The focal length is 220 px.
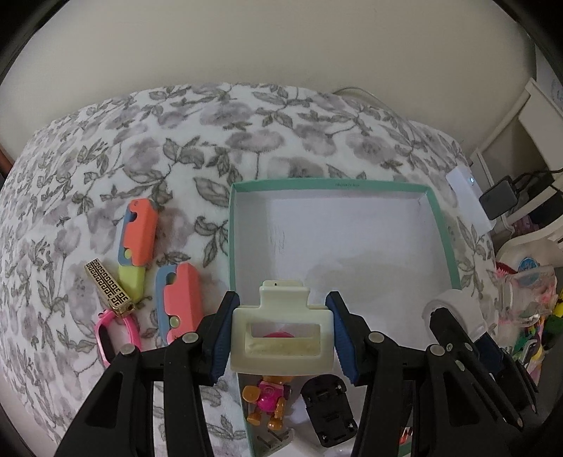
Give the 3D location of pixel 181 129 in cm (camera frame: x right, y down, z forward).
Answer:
(-13.8, -15.7, 25.1)

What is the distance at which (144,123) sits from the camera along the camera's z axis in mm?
257

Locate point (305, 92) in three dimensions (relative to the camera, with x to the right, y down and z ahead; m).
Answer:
(0.043, -0.250, 0.299)

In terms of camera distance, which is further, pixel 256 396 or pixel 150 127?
pixel 150 127

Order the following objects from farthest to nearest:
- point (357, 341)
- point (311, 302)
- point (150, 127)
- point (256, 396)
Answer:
point (150, 127)
point (311, 302)
point (256, 396)
point (357, 341)

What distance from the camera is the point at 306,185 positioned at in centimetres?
20.6

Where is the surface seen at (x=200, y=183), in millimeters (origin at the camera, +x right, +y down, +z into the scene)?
(-89, -65, 222)

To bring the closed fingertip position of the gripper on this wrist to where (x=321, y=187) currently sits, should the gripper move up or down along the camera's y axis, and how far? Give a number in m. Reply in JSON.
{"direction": "up", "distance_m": 0.089}

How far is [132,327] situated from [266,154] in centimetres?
23.6

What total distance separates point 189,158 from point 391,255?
256mm

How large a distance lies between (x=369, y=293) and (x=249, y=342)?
14.0cm

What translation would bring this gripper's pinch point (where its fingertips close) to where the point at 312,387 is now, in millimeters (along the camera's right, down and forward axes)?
(25, 78, 7)

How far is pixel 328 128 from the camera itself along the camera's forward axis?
268mm

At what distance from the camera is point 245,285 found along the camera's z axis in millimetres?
186

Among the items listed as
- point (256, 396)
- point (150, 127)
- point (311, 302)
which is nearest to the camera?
point (256, 396)

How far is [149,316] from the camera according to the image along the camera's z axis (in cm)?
17.0

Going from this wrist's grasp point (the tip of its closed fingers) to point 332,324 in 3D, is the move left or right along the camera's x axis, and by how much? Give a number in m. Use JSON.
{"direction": "right", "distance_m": 0.025}

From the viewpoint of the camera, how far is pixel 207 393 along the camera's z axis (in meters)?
0.151

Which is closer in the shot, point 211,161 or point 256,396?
point 256,396

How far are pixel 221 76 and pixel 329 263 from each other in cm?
38.5

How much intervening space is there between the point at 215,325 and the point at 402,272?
0.196 m

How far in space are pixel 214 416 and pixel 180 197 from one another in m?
0.226

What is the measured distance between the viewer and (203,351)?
6.9 centimetres

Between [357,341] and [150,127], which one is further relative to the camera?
[150,127]

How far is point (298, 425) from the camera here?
143 mm

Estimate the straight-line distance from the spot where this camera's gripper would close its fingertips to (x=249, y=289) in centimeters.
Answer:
6.2

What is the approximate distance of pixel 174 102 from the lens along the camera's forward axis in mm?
276
